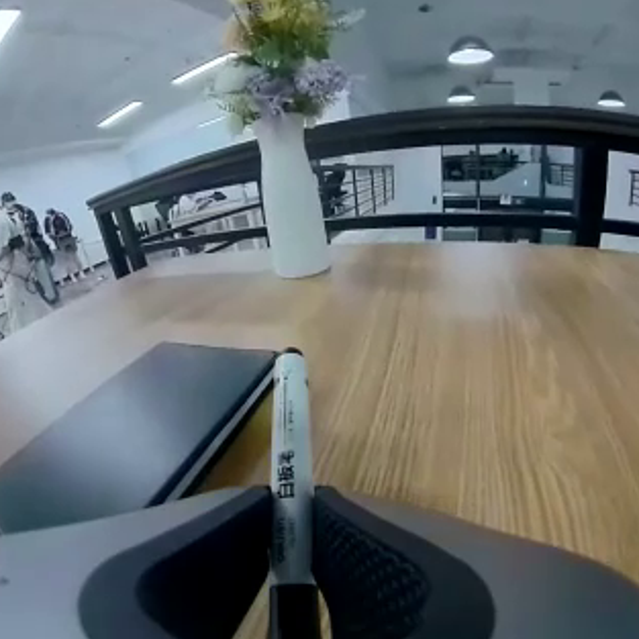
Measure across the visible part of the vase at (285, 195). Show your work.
Physical size ≈ 8.2 cm
Opposite edges: (263, 199), (318, 191)
Size in pixels = √((318 - 263)² + (199 - 191)²) = 56 px
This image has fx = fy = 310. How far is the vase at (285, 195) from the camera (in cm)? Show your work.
Depth = focal length · physical size / size in pixels = 310 · 8.2 / 56 = 45.4 cm
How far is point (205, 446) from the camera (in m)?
0.173
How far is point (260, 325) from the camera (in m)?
0.344
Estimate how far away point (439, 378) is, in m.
0.213
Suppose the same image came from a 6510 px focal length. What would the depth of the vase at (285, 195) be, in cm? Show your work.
Depth = focal length · physical size / size in pixels = 6510 · 8.2 / 56 = 953.2 cm
